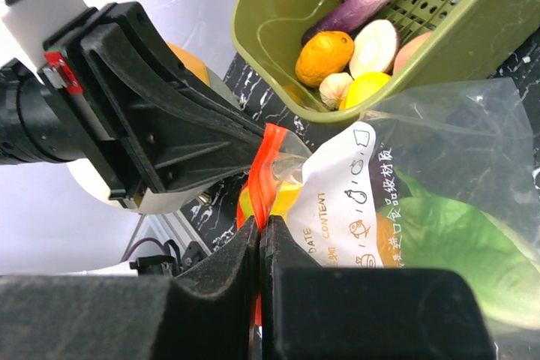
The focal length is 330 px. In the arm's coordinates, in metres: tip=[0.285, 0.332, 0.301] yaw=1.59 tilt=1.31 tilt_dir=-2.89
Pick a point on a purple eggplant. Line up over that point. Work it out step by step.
Purple eggplant: at (342, 16)
Spot straight below the gripper: (439, 263)
Error right in the image ≈ -0.045 m
Error up in the image ≈ 0.316 m
Image right, in the arm's axes = (cos(yaw), sin(yaw)) = (cos(1.59), sin(1.59)) = (-0.019, 1.000)
Image up, in the arm's axes = (-sin(yaw), cos(yaw)) = (-1.000, -0.019)
Move = error right × image right + error up × image up = -0.045 × (-0.019, 1.000) + 0.316 × (-1.000, -0.019) = (-0.315, -0.051) m
New position = tip + move = (0.285, 0.332) + (-0.315, -0.051) = (-0.030, 0.281) m
Distance to move = √((-0.315)² + (-0.051)²) = 0.319 m
Lined up before the move (within 0.02 m)? 0.319 ≥ 0.02, so no
